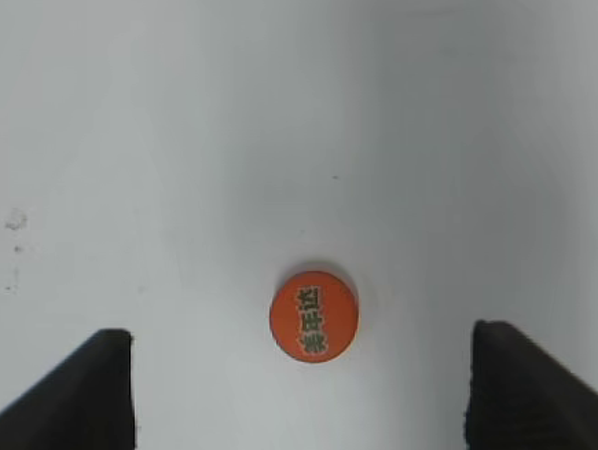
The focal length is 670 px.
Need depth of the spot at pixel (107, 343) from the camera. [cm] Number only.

10.8

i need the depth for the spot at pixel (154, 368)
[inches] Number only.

9.0

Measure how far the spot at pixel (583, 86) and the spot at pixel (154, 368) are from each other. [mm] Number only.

165

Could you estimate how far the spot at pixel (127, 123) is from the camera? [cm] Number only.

22.6

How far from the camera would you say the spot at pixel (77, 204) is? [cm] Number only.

22.9

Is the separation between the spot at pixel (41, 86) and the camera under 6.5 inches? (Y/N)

N

